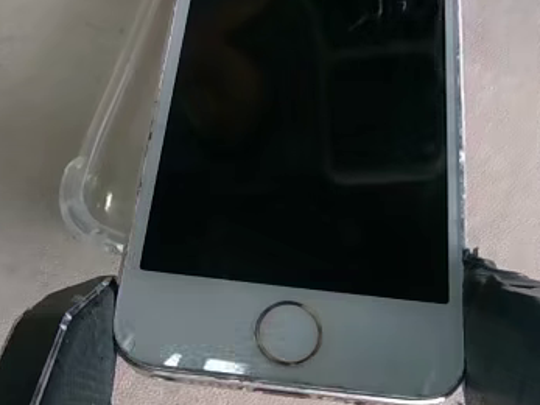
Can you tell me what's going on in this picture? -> A white smartphone with a dark screen and a round home button lies between two black gripper fingers, with a clear plastic case behind it on a pale surface.
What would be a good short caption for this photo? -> White smartphone beside a clear case
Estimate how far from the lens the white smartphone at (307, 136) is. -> about 0.107 meters
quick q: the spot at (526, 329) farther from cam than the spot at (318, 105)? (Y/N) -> N
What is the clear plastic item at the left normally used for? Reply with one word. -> Protection
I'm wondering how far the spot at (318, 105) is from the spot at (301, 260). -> about 0.029 meters
